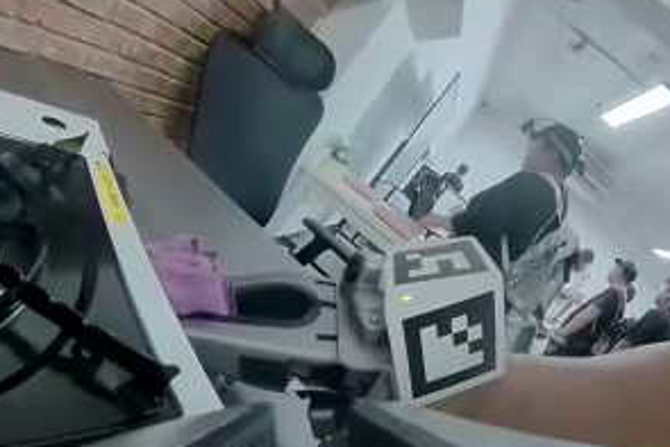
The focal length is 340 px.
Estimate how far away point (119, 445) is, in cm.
7.4
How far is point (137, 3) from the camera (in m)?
0.613
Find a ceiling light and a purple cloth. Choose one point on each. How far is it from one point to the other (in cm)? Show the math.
Ceiling light: pixel (614, 114), depth ≈ 269.0 cm
Purple cloth: pixel (191, 280), depth ≈ 19.0 cm
Gap across the image ≈ 343.3 cm
Depth gap = 269.0 - 19.0 = 250.0 cm
Straight-line distance = √(gap across the image² + depth gap²) = √(343.3² + 250.0²) = 424.7 cm
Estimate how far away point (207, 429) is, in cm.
8.8
